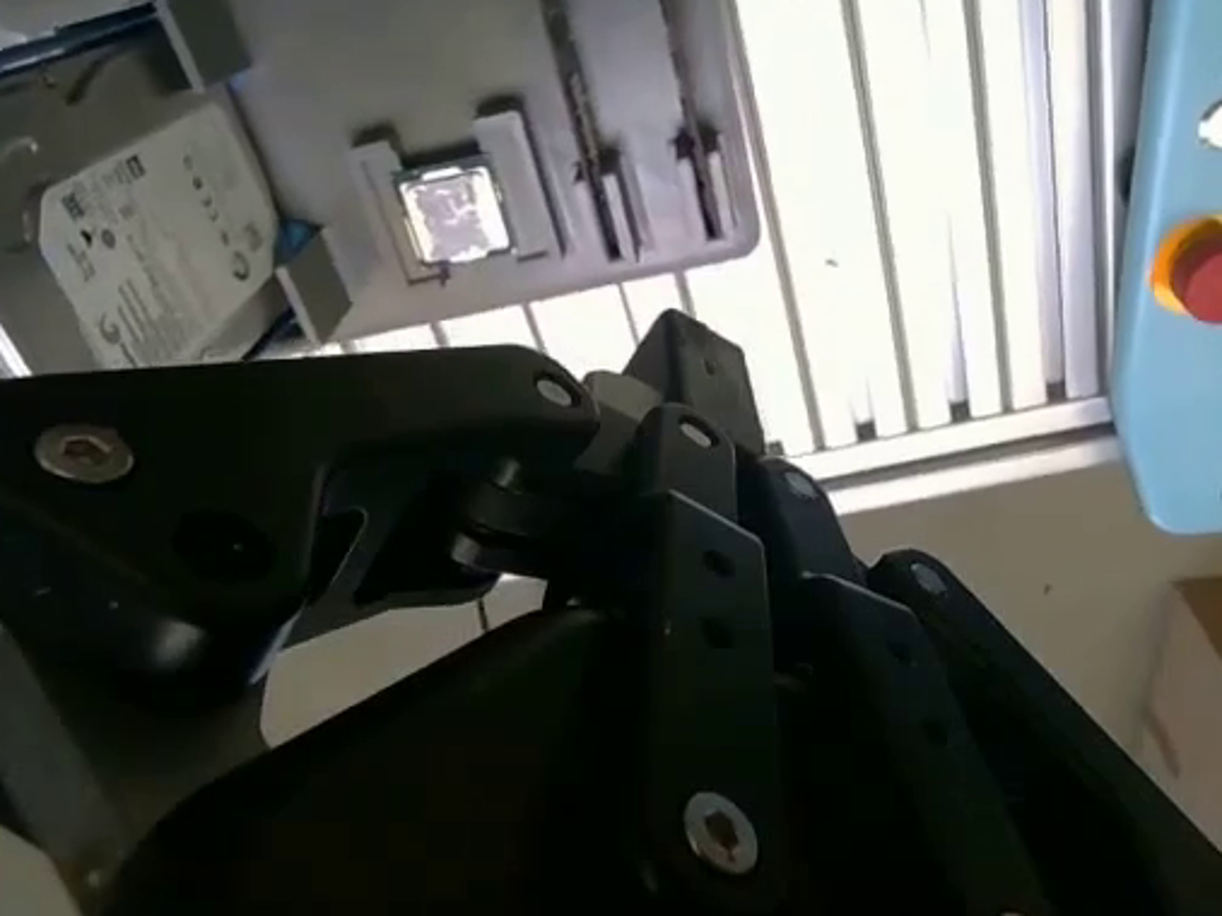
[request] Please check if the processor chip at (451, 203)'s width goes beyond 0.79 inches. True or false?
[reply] true
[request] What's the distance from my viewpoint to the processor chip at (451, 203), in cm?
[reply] Around 33.9 centimeters.
